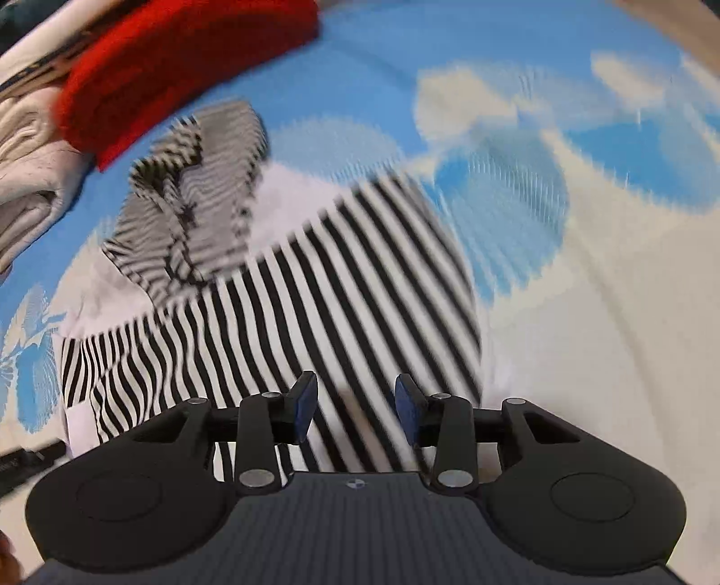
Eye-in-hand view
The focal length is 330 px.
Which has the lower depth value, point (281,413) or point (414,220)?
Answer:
Point (281,413)
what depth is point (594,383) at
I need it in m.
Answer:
0.171 meters
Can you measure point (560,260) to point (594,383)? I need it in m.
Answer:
0.092 meters
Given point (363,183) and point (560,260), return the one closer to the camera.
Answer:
Point (560,260)
